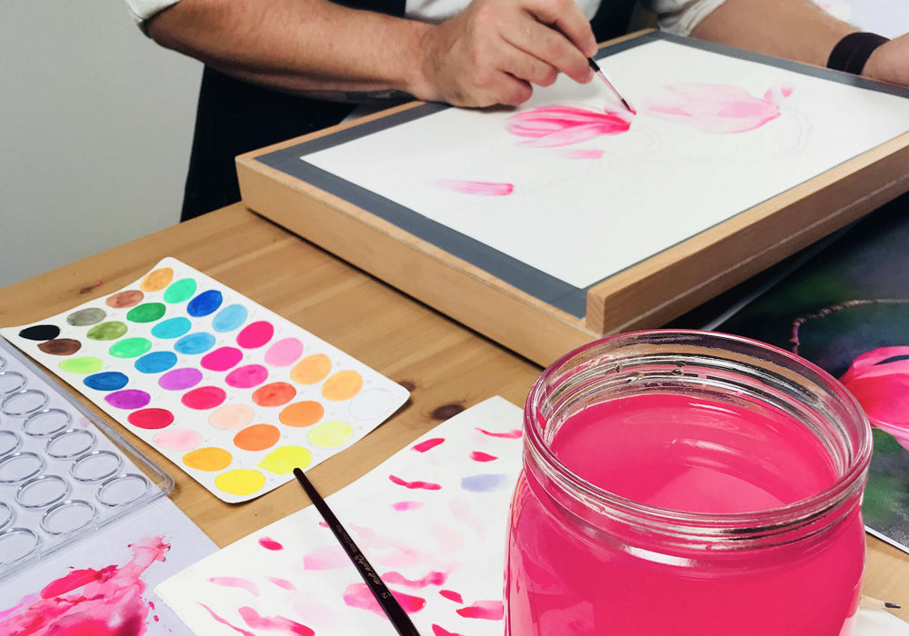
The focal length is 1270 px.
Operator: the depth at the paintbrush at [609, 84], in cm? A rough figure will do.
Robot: 73 centimeters
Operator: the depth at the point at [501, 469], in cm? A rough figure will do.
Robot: 51 centimeters
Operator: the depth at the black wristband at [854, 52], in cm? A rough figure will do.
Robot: 79 centimeters
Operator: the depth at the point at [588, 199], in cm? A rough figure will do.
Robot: 61 centimeters
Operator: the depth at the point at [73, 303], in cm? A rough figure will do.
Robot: 61 centimeters
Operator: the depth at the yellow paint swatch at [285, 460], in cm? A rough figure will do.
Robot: 52 centimeters
